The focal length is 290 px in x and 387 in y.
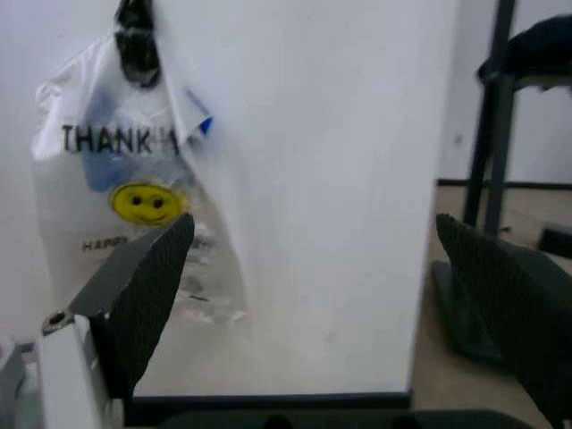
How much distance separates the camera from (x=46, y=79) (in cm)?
44.9

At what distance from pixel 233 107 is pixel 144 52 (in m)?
0.147

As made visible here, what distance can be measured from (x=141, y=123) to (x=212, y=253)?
19.6 centimetres

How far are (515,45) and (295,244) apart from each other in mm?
774

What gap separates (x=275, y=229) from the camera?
52.1 centimetres

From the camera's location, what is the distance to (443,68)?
1.569 ft

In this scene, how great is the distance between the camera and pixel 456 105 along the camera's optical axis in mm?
2378

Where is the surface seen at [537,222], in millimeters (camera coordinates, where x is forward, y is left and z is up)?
(1933, -1717, -30)

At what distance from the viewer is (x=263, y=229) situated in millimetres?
520

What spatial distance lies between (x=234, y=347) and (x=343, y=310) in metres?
0.221

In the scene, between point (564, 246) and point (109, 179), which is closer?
point (109, 179)

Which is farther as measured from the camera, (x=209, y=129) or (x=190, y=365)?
(x=190, y=365)

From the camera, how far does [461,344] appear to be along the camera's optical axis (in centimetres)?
76.9

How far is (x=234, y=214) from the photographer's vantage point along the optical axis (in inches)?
20.10

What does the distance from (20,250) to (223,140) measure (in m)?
0.392

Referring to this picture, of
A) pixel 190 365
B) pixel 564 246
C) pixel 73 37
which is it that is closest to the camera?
pixel 73 37

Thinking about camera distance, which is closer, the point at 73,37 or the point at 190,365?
the point at 73,37

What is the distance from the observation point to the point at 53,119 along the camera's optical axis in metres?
0.431

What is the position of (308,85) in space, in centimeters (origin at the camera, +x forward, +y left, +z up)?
(47.2, -4.1, 16.1)

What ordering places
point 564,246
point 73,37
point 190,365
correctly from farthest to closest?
point 564,246 → point 190,365 → point 73,37

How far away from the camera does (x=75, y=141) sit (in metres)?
0.431

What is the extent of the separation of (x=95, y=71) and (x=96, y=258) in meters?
0.231

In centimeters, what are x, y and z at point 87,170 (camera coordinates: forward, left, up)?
(44.6, 30.5, 5.4)
